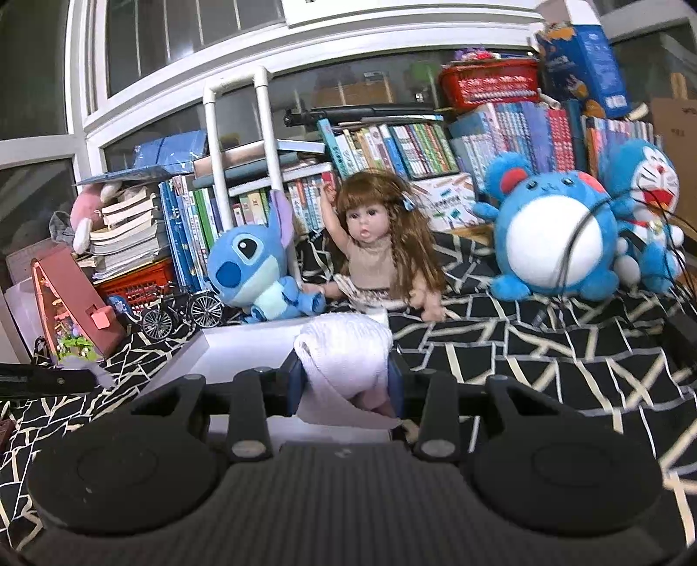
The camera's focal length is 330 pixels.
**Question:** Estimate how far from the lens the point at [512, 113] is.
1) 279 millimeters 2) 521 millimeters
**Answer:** 2) 521 millimeters

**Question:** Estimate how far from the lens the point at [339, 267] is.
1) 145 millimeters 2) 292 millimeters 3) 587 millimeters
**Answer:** 3) 587 millimeters

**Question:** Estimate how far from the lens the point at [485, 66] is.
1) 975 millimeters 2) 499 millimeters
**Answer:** 2) 499 millimeters

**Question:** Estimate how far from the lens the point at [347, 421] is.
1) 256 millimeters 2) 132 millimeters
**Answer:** 2) 132 millimeters

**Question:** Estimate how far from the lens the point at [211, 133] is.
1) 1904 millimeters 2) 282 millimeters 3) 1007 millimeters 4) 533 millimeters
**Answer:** 4) 533 millimeters

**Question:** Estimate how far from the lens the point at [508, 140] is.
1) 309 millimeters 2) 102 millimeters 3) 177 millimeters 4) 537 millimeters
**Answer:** 4) 537 millimeters

